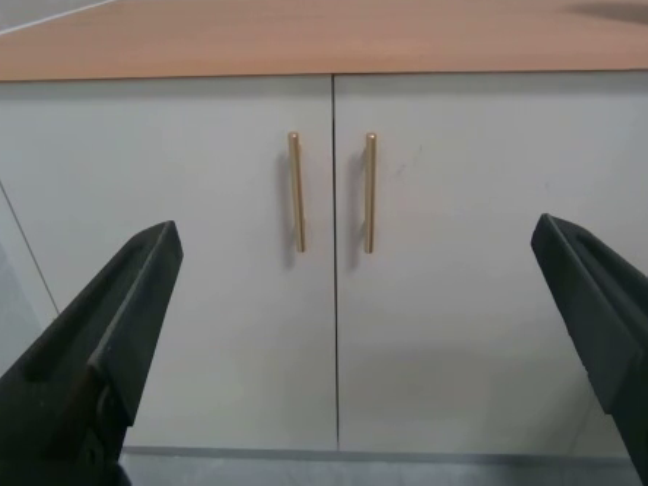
- measured distance the surface at (194, 352) to the cupboard doors at (326, 264): 0.25 metres
- the cupboard doors at (326, 264) z-depth: 0.59 metres
- farther from camera (the surface at (260, 231) vs the surface at (263, 346)): The surface at (263, 346)
- the surface at (355, 280) z distance from camera: 0.60 metres
- the surface at (355, 280) to the surface at (263, 346) dist: 0.18 metres
- the surface at (260, 231) to the surface at (333, 81) dist: 0.19 metres
- the surface at (194, 352) observed depth: 0.69 metres
- distant one of the surface at (245, 383), the surface at (431, 295): The surface at (245, 383)
